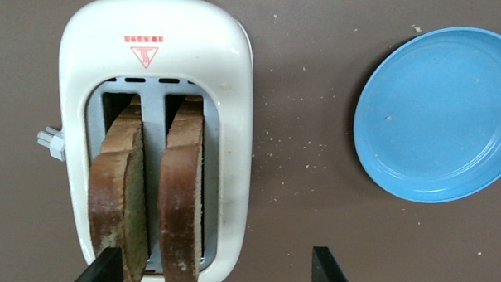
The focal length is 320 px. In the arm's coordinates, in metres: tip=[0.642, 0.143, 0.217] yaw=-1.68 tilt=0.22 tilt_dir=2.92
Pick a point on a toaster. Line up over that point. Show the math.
Toaster: pixel (157, 46)
Going straight down, the gripper lands at: (225, 195)
Offset right in the image ≈ -0.038 m
Offset up in the image ≈ 0.100 m
Image right, in the arm's axes = (cos(yaw), sin(yaw)) = (cos(-1.68), sin(-1.68)) = (-0.109, -0.994)
Image up, in the arm's axes = (-sin(yaw), cos(yaw)) = (0.994, -0.109)
Move = offset right × image right + offset up × image up = -0.038 × (-0.109, -0.994) + 0.100 × (0.994, -0.109) = (0.104, 0.027) m
New position = tip + move = (0.642, 0.143) + (0.104, 0.027) = (0.746, 0.170) m
Length of the move = √(0.104² + 0.027²) = 0.107 m
Already lined up (within 0.02 m)? 0.107 ≥ 0.02, so no
